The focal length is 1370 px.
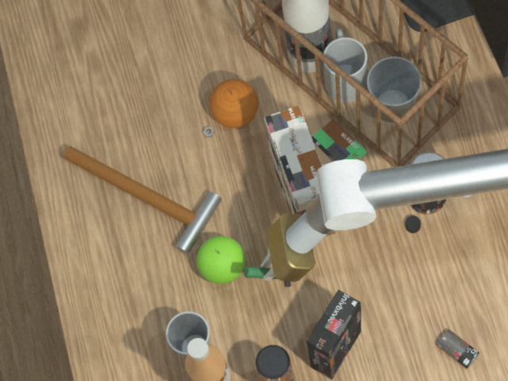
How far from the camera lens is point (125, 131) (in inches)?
93.90

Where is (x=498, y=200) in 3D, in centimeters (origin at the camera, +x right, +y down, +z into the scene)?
(40.7, 1.7, 228.9)

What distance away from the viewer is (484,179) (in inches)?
74.61

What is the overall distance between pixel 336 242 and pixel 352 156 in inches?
6.11

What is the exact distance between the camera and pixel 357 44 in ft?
7.549

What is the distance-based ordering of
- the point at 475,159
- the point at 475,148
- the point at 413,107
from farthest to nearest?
the point at 475,148 → the point at 413,107 → the point at 475,159

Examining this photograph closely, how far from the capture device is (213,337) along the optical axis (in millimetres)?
2244

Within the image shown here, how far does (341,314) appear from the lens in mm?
2060

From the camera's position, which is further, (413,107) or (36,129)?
(36,129)

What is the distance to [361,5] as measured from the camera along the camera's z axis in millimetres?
2333

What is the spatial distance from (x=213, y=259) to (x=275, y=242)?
6.58 inches

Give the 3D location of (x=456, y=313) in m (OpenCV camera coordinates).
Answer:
(0.327, 0.199, 2.227)

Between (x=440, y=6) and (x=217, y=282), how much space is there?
0.636 m

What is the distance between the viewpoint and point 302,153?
2.137 meters

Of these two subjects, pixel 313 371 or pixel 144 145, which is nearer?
pixel 313 371

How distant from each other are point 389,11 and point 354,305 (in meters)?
0.615

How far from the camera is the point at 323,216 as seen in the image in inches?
76.61
